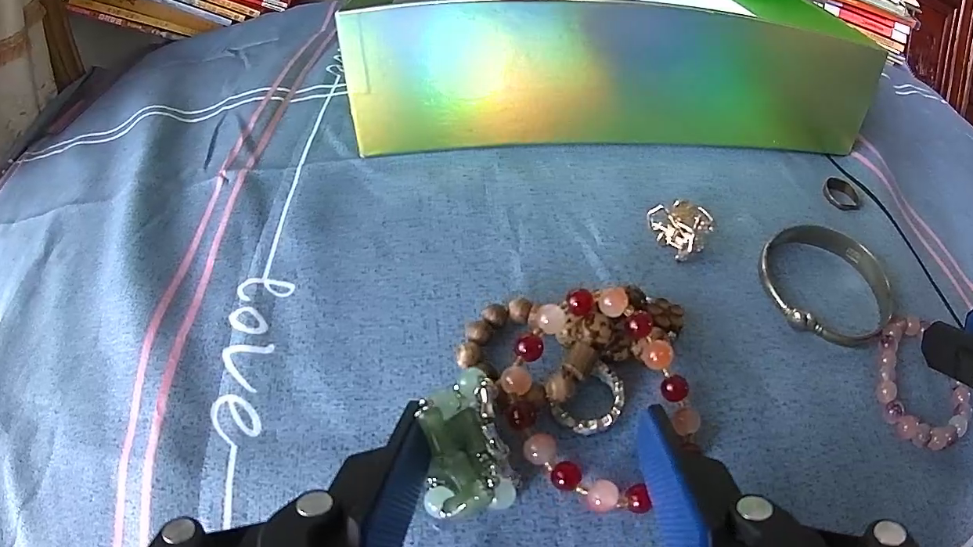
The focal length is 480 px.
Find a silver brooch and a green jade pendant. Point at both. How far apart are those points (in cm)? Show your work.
Silver brooch: at (678, 227), depth ~ 16.2 cm
Green jade pendant: at (463, 454), depth ~ 10.6 cm
Difference in the image plane ~ 9.0 cm
Depth difference = 16.2 - 10.6 = 5.6 cm
Total distance = sqrt(difference in the image plane**2 + depth difference**2) = sqrt(9.0**2 + 5.6**2) = 10.6 cm
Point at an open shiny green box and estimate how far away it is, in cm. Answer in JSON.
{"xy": [611, 55], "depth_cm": 18.1}
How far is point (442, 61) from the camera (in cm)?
17.6
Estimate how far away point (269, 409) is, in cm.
12.5
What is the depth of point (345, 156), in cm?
21.0
